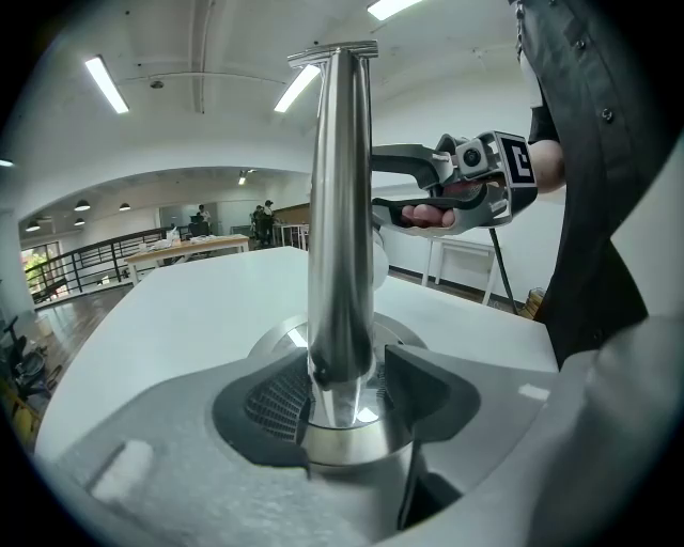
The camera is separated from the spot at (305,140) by 3.4 m.
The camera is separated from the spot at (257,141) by 2.8 m.
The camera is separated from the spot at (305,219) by 4.7 m.
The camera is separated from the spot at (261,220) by 4.5 m.
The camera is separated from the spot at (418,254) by 2.5 m.
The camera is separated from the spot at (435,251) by 2.3 m.
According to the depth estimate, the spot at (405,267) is 2.7 m from the camera.
